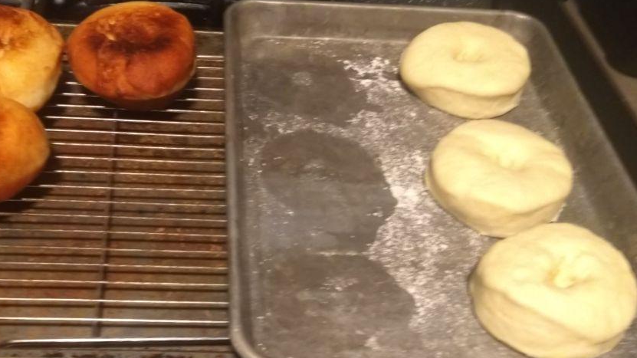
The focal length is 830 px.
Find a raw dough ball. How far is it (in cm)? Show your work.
Pixel: (556, 291)
Endpoints: (470, 284), (636, 301)
Size in pixels = sqrt((636 - 470)^2 + (301 - 284)^2) = 167 px
Real size ≈ 11.2 cm
Distance = focal length * real size / size in pixels = 830 * 11.2 / 167 = 55.7 cm
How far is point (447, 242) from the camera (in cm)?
61.8
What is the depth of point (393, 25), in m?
0.741
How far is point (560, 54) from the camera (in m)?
0.726
